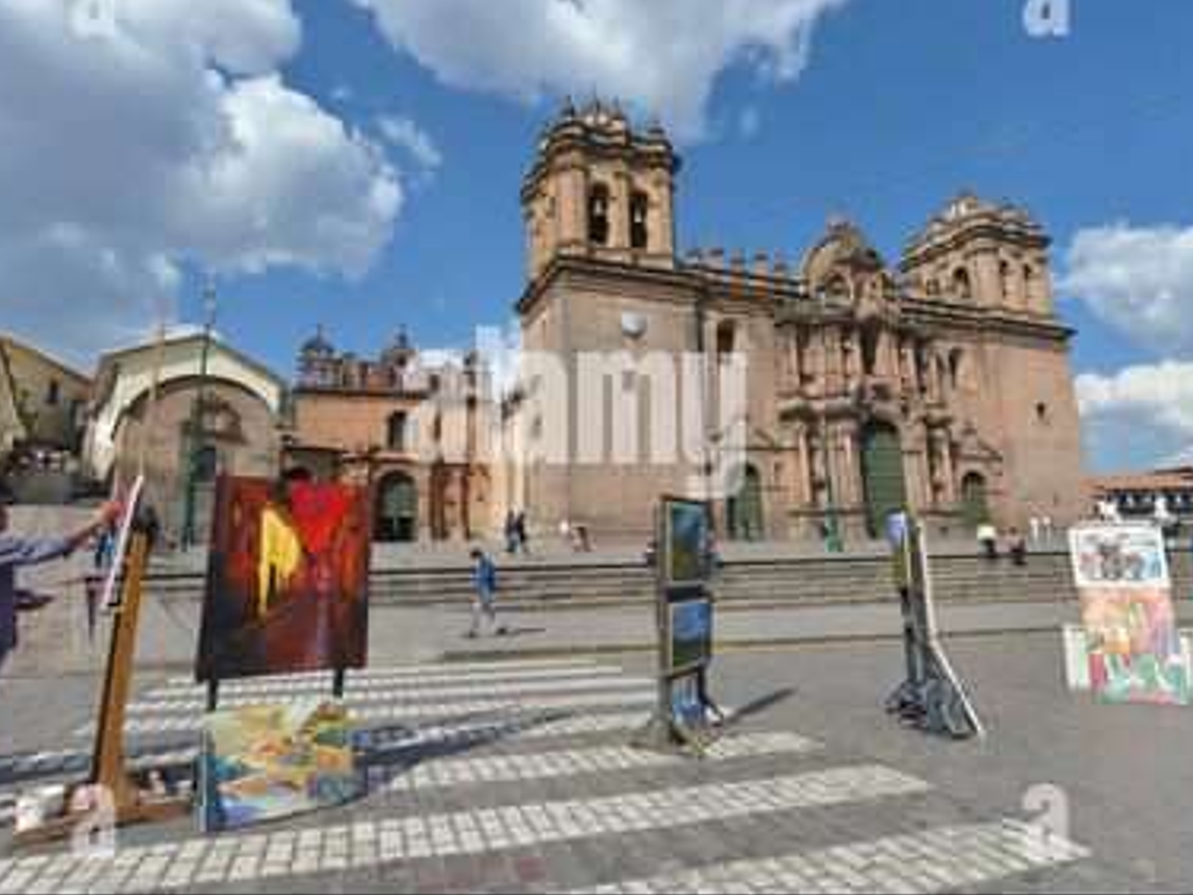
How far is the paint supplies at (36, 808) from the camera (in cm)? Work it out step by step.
Edge pixels: (13, 815), (64, 800)
Physical span ≈ 30.7 cm
Apparent span = √((64 − 13)² + (815 − 800)²) = 53 px
Focal length ≈ 610 px
Depth = focal length × physical span / apparent span = 610 × 30.7 / 53 = 353.3 cm
